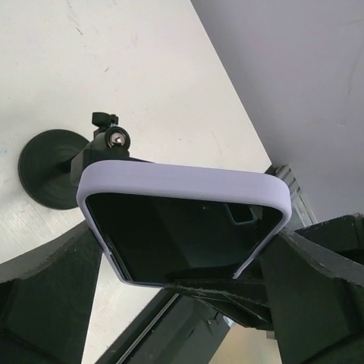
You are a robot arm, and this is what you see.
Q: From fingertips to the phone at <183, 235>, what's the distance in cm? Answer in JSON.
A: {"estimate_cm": 2.4}
